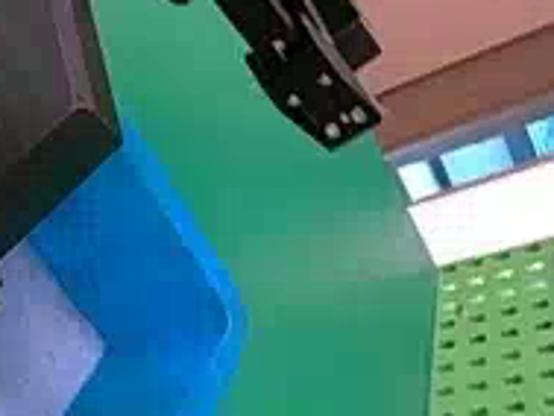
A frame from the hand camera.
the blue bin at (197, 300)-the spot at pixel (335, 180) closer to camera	the blue bin at (197, 300)
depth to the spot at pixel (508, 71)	2143 millimetres
